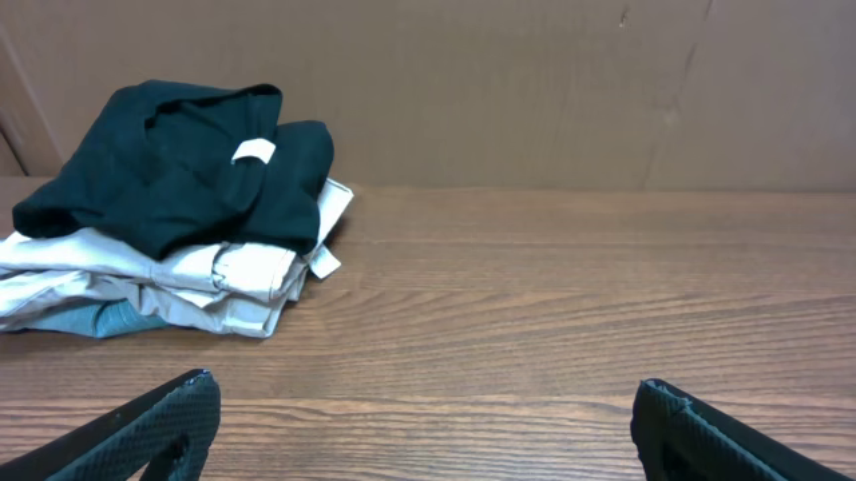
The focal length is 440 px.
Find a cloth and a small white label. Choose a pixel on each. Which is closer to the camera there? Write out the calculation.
Cloth: at (150, 186), depth ≈ 29.8 cm
Small white label: at (257, 147), depth ≈ 38.6 cm
Compare the depths: 29.8 < 38.6
Closer: cloth
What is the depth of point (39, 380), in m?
0.301
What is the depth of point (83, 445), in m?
0.061
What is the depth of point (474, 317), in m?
0.376
